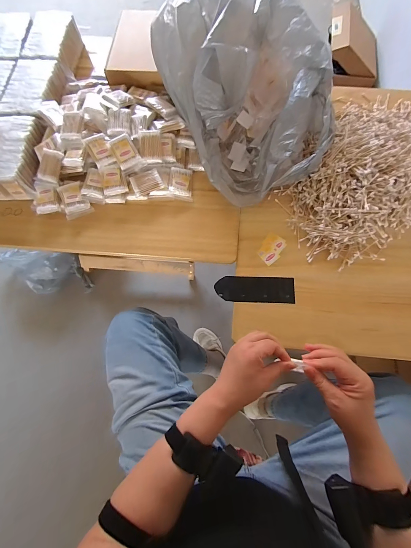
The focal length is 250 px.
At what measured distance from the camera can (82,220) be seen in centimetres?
61.8

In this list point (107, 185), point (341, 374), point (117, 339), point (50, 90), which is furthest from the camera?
point (50, 90)

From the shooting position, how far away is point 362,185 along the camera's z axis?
582mm

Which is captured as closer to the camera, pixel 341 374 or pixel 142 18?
pixel 341 374

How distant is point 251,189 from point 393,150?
1.073 ft

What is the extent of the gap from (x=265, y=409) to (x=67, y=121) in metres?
0.991

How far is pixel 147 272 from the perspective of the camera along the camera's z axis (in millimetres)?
1056

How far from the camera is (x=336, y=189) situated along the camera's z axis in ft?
1.921

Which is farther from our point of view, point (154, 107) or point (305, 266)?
point (154, 107)

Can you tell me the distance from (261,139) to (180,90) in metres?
0.224

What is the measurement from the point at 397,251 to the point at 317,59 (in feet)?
1.561

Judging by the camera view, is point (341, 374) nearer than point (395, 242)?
Yes

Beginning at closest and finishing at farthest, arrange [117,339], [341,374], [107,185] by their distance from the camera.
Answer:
[341,374] < [117,339] < [107,185]

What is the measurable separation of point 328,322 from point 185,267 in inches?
23.88

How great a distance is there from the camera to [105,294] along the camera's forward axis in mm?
1077

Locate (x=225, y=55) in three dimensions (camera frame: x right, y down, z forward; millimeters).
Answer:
(44, -468, 538)

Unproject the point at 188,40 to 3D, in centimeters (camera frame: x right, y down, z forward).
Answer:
(-3.7, -51.9, 55.8)

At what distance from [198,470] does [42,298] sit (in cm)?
97.0

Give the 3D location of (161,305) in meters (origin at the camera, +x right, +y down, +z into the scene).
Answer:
(-0.188, 0.132, 1.072)

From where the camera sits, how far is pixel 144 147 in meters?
0.624

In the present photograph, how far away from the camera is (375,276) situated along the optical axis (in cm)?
57.5

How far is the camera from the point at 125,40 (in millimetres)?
700

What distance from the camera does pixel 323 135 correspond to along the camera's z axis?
0.578 metres
